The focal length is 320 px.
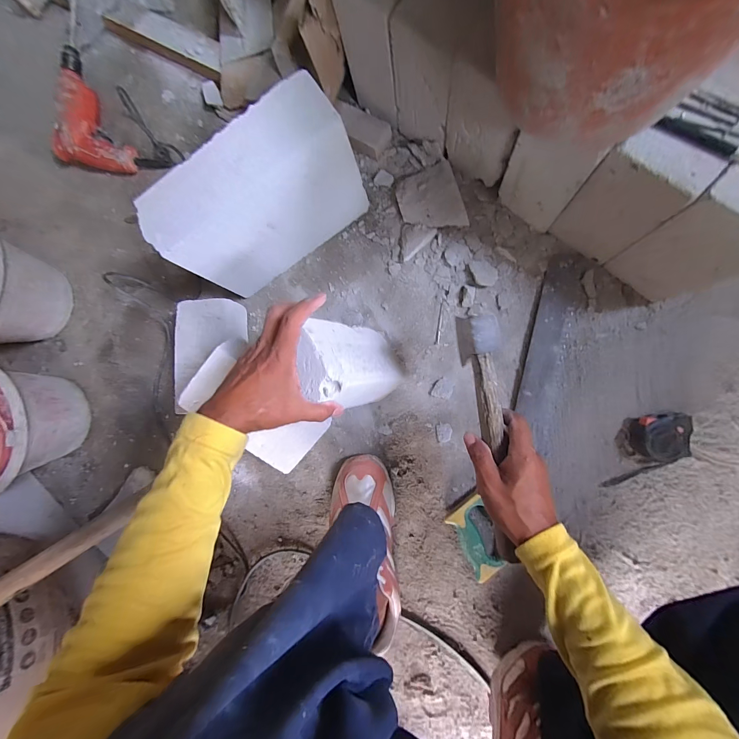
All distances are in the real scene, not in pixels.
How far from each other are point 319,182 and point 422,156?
0.691 ft

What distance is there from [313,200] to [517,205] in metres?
0.32

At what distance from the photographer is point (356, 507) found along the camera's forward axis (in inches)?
16.12

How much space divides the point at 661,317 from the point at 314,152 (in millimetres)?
568

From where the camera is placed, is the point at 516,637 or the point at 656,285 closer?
the point at 656,285

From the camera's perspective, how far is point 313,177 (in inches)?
17.98

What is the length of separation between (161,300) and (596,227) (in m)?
0.77

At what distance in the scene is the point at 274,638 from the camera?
216mm

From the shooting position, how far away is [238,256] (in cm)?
52.0

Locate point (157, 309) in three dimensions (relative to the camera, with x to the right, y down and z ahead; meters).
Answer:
(-0.420, -0.118, 0.643)

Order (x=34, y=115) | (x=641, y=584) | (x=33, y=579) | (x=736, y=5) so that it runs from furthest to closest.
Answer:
(x=34, y=115) → (x=641, y=584) → (x=33, y=579) → (x=736, y=5)

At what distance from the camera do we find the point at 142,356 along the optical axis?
66.3 cm

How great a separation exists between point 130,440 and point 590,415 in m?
0.84

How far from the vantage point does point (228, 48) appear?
24.13 inches

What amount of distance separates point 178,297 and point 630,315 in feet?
2.71

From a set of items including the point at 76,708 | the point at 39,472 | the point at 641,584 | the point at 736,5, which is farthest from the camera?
the point at 39,472

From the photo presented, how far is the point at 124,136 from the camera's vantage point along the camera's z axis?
0.68m

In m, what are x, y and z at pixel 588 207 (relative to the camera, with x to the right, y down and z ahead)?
(0.293, -0.217, 0.435)

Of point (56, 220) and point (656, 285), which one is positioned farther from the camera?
point (56, 220)

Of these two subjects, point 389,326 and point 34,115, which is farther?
point 34,115

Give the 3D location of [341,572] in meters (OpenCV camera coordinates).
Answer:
(-0.027, 0.193, 0.310)

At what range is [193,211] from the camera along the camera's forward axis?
44.1 cm

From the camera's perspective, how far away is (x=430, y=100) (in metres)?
0.47
